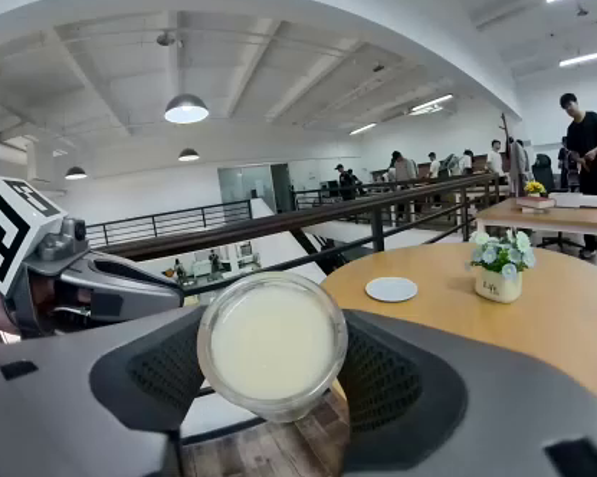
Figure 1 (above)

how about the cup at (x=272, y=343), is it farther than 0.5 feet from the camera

No.

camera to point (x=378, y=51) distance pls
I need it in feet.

10.3

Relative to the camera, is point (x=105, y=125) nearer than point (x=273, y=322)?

No.

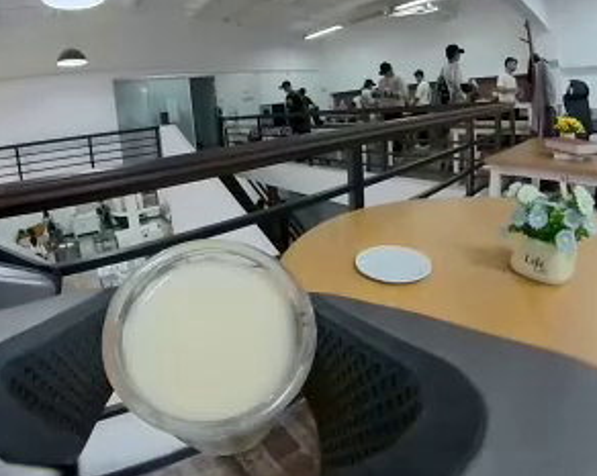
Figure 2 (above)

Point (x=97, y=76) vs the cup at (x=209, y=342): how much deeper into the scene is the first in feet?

14.4

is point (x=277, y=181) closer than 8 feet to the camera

No.

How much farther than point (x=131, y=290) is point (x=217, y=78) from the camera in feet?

19.3

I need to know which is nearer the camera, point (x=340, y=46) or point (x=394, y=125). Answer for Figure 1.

point (x=340, y=46)

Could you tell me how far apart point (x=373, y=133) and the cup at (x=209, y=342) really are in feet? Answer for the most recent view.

4.2

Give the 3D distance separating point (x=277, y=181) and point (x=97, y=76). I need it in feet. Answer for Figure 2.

13.3

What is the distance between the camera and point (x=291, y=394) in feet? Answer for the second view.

0.3

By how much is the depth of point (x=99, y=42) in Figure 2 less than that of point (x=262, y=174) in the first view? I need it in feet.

7.9

